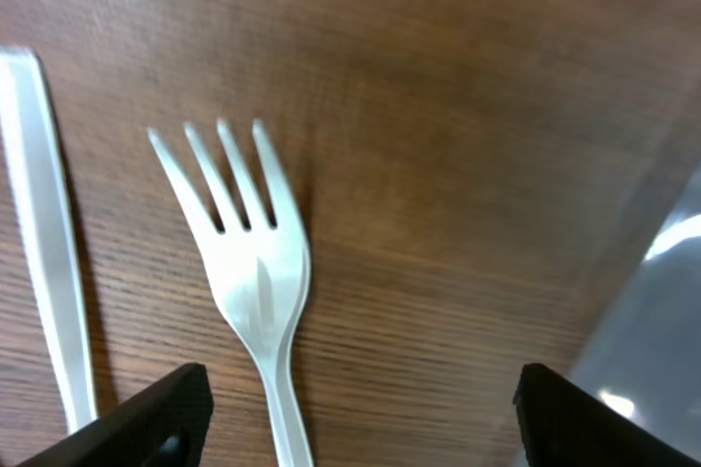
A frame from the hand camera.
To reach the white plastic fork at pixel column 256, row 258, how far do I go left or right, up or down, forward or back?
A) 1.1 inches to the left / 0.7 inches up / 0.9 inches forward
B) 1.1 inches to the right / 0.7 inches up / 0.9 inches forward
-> A
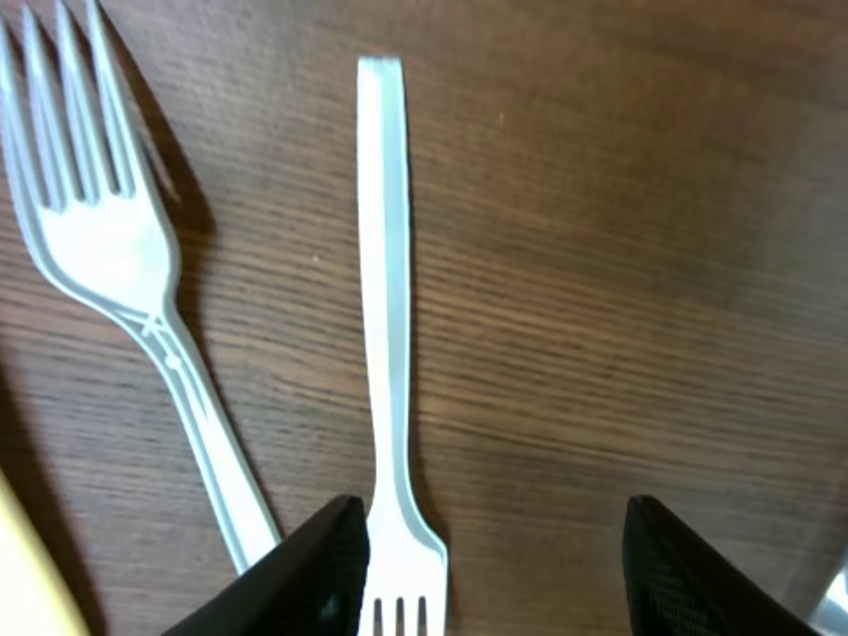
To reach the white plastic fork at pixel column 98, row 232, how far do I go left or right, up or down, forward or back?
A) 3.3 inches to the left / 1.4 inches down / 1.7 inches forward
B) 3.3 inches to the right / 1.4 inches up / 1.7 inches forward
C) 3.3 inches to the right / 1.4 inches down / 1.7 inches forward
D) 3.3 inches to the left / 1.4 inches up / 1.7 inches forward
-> D
